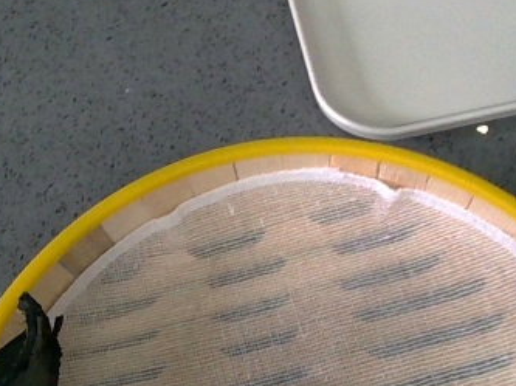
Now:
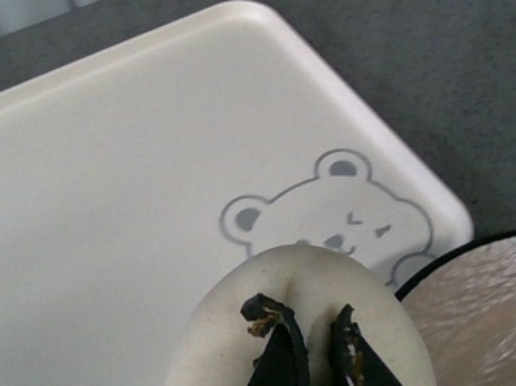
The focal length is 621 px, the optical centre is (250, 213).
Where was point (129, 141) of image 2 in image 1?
out of view
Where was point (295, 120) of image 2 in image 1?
out of view
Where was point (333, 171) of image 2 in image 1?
out of view
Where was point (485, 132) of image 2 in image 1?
out of view
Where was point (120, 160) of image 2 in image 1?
out of view
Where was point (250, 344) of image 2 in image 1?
moved
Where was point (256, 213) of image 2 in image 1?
out of view
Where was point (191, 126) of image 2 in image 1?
out of view
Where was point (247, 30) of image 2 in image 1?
out of view
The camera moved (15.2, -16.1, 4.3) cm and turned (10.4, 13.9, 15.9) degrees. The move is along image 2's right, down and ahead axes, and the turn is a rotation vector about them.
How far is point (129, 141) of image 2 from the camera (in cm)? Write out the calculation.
Match in image 1: out of view, so can't triangulate
Estimated depth ≈ 41.0 cm
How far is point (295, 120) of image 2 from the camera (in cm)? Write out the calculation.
Match in image 1: out of view, so can't triangulate
Estimated depth ≈ 41.4 cm
